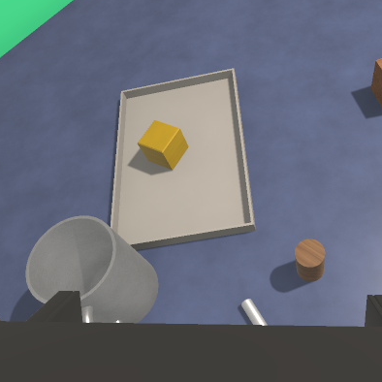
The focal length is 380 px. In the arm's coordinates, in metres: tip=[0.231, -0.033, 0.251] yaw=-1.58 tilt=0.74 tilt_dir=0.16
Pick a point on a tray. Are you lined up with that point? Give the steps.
Tray: at (199, 176)
Spot straight below the gripper: (280, 376)
Offset right in the image ≈ -0.098 m
Offset up in the image ≈ 0.234 m
Image right, in the arm's axes = (cos(yaw), sin(yaw)) = (cos(-1.58), sin(-1.58)) = (-0.009, -1.000)
Image up, in the arm's axes = (-sin(yaw), cos(yaw)) = (1.000, -0.009)
Move = offset right × image right + offset up × image up = -0.098 × (-0.009, -1.000) + 0.234 × (1.000, -0.009) = (0.235, 0.096) m
Goal = tip + move = (0.231, -0.033) + (0.235, 0.096) = (0.466, 0.063) m
Length of the move = √(0.235² + 0.096²) = 0.254 m
Lined up (within 0.02 m)? 0.254 ≥ 0.02, so no
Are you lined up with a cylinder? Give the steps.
Cylinder: at (309, 260)
Spot straight below the gripper: (280, 376)
Offset right in the image ≈ 0.034 m
Offset up in the image ≈ 0.099 m
Image right, in the arm's axes = (cos(yaw), sin(yaw)) = (cos(-1.58), sin(-1.58)) = (-0.009, -1.000)
Image up, in the arm's axes = (-sin(yaw), cos(yaw)) = (1.000, -0.009)
Move = offset right × image right + offset up × image up = 0.034 × (-0.009, -1.000) + 0.099 × (1.000, -0.009) = (0.099, -0.035) m
Goal = tip + move = (0.231, -0.033) + (0.099, -0.035) = (0.330, -0.068) m
Length of the move = √(0.099² + (-0.035)²) = 0.105 m
Lined up (within 0.02 m)? 0.105 ≥ 0.02, so no
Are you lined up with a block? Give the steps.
Block: at (163, 145)
Spot straight below the gripper: (280, 376)
Offset right in the image ≈ -0.134 m
Offset up in the image ≈ 0.257 m
Image right, in the arm's axes = (cos(yaw), sin(yaw)) = (cos(-1.58), sin(-1.58)) = (-0.009, -1.000)
Image up, in the arm's axes = (-sin(yaw), cos(yaw)) = (1.000, -0.009)
Move = offset right × image right + offset up × image up = -0.134 × (-0.009, -1.000) + 0.257 × (1.000, -0.009) = (0.258, 0.132) m
Goal = tip + move = (0.231, -0.033) + (0.258, 0.132) = (0.489, 0.099) m
Length of the move = √(0.258² + 0.132²) = 0.290 m
Lined up (within 0.02 m)? 0.290 ≥ 0.02, so no
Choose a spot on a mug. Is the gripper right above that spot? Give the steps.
Mug: at (85, 263)
Spot straight below the gripper: (280, 376)
Offset right in the image ≈ -0.210 m
Offset up in the image ≈ 0.111 m
Image right, in the arm's axes = (cos(yaw), sin(yaw)) = (cos(-1.58), sin(-1.58)) = (-0.009, -1.000)
Image up, in the arm's axes = (-sin(yaw), cos(yaw)) = (1.000, -0.009)
Move = offset right × image right + offset up × image up = -0.210 × (-0.009, -1.000) + 0.111 × (1.000, -0.009) = (0.113, 0.209) m
Goal = tip + move = (0.231, -0.033) + (0.113, 0.209) = (0.344, 0.176) m
Length of the move = √(0.113² + 0.209²) = 0.238 m
Lined up (within 0.02 m)? 0.238 ≥ 0.02, so no
